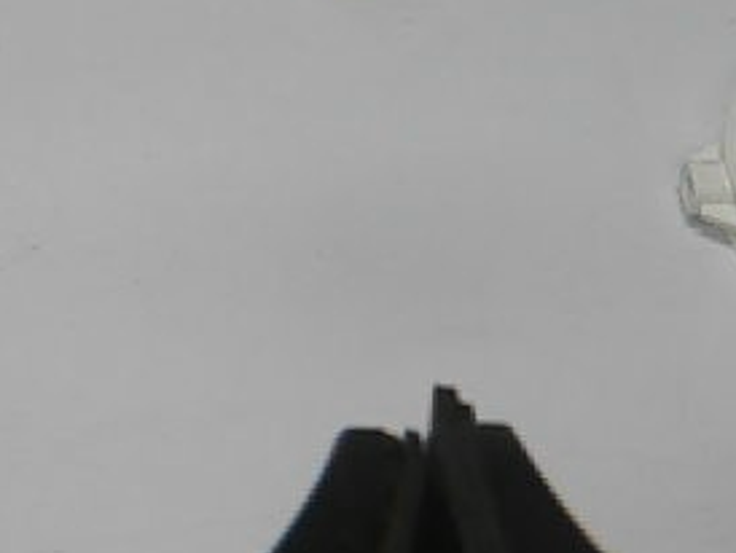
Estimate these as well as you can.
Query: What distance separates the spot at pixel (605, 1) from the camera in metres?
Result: 0.489 m
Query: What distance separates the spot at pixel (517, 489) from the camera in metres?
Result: 0.111 m
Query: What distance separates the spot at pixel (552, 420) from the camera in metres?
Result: 0.384 m
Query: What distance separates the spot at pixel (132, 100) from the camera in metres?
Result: 0.452 m
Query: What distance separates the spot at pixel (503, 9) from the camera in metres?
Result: 0.484 m
